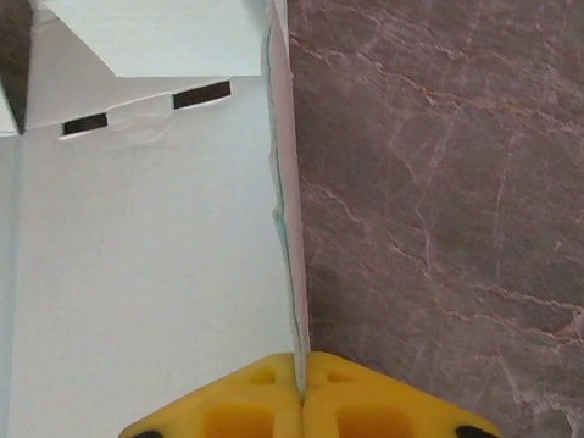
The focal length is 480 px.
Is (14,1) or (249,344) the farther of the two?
(14,1)

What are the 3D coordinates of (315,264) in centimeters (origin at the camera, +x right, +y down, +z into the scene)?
(0.8, 1.5, 15.6)

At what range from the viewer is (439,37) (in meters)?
0.168

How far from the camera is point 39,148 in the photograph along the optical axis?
149 millimetres

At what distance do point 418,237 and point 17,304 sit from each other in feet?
0.407

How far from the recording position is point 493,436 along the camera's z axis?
63mm

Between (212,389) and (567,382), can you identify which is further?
(567,382)

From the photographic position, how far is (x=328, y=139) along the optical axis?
6.41 inches

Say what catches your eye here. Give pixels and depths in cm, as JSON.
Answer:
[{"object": "paper box", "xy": [140, 260], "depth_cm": 13.6}]

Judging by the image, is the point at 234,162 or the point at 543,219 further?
the point at 543,219

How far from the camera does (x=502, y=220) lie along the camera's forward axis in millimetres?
158

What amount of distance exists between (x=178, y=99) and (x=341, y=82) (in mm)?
58

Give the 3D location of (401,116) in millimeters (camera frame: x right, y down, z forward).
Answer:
(38, -36, 164)

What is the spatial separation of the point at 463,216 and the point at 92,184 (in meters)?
0.119

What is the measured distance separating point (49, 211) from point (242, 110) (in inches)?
2.57

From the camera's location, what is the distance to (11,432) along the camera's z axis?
0.136 metres

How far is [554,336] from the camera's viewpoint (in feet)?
0.500

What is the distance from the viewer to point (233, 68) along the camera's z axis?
0.141m
